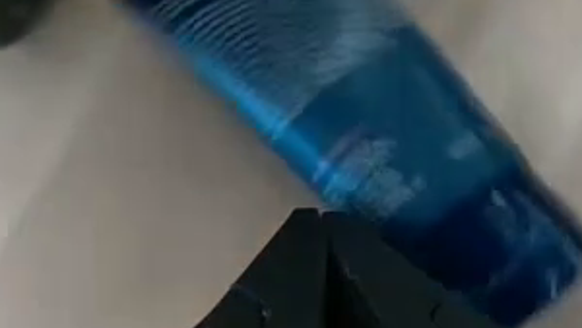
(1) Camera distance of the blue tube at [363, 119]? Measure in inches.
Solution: Estimated at 4.5 inches.
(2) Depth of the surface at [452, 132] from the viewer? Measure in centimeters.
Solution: I'd say 11.2 centimeters.
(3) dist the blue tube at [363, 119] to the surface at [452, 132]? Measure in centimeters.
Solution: Approximately 1.6 centimeters.
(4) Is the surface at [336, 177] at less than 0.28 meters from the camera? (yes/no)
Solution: yes
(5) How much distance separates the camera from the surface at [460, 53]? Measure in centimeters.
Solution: The depth is 13.2 centimeters.
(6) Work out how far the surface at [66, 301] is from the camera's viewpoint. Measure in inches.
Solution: Roughly 5.3 inches from the viewpoint.
